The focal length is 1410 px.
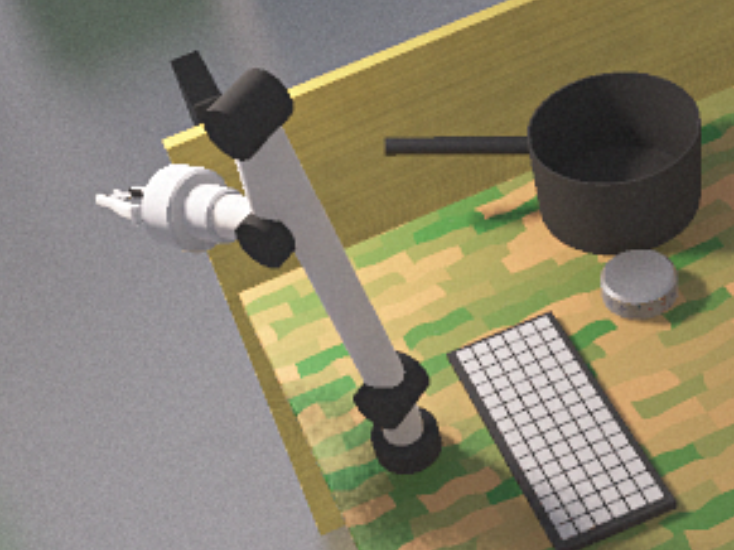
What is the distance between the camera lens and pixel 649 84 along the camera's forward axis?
1711mm

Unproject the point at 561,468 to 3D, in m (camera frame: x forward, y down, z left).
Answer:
(1.451, 0.199, -0.201)

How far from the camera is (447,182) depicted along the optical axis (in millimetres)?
2002

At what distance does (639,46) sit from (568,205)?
17.14 inches

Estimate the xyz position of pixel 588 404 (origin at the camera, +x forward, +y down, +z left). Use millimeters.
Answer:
(1497, 138, -237)

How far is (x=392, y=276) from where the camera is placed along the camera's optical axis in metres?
1.718

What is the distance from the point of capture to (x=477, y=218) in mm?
1759

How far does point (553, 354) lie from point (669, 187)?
0.235 m

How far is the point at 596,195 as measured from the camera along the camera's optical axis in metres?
1.601

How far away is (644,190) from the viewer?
1594 millimetres

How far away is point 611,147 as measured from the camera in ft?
5.886

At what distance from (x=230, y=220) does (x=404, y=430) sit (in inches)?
11.70

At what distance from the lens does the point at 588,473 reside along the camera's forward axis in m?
1.436

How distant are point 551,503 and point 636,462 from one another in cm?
9.8
